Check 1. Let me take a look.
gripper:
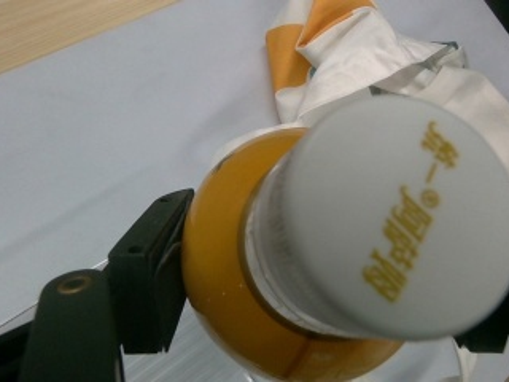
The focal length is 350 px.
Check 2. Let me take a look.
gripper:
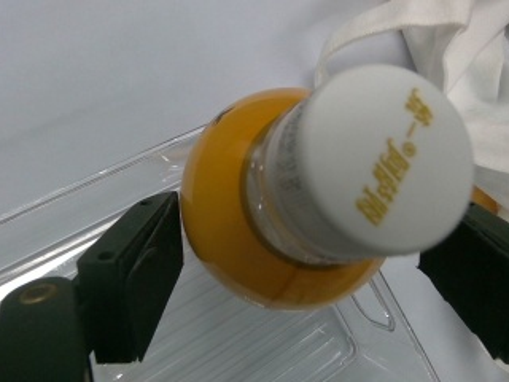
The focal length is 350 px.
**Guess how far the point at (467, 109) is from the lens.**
About 0.232 meters from the camera.

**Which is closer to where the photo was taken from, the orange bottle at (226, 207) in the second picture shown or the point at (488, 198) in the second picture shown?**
The orange bottle at (226, 207) in the second picture shown is the nearer one.

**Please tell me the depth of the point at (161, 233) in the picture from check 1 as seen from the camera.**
It's 0.080 meters away.

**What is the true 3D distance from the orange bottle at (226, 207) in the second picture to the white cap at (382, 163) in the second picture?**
Just about 0.039 meters.

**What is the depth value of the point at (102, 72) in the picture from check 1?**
Somewhere near 0.324 meters.

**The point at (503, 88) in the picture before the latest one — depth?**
Looks like 0.413 meters.

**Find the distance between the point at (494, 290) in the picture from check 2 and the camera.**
The point at (494, 290) in the picture from check 2 sits about 0.071 meters away.

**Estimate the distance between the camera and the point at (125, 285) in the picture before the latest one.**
The depth is 0.070 meters.

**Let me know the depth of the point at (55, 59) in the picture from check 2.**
0.210 meters.

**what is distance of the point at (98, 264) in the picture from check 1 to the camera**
About 0.292 meters from the camera.

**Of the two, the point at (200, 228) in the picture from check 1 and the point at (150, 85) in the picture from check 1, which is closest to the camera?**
That's the point at (200, 228) in the picture from check 1.

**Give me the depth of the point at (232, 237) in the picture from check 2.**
Somewhere near 0.077 meters.

